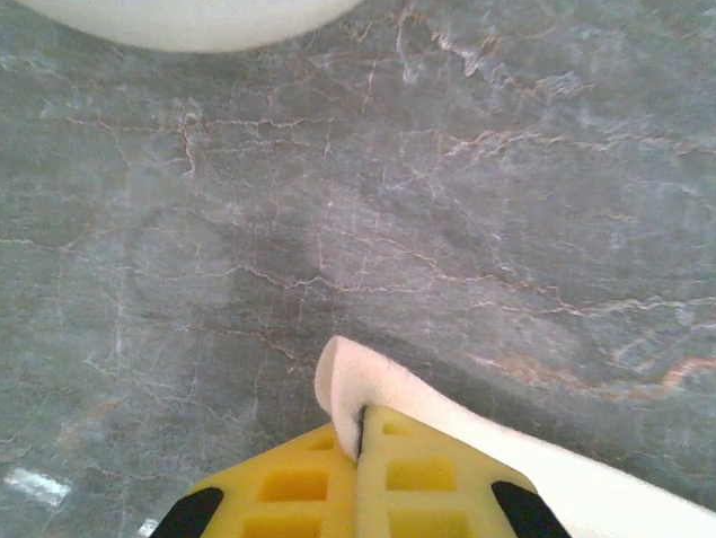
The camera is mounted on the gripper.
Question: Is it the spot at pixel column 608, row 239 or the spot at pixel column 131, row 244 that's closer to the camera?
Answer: I'd say the spot at pixel column 131, row 244.

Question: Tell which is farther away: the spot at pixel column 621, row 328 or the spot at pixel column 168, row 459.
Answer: The more distant is the spot at pixel column 621, row 328.

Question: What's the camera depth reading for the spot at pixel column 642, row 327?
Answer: 19.3 cm from the camera.

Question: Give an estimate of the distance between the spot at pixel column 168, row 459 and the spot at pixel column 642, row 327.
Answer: About 19.9 cm.

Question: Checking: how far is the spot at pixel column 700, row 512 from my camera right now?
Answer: Around 19.7 cm.

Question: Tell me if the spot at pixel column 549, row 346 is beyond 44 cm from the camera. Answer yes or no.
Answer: no

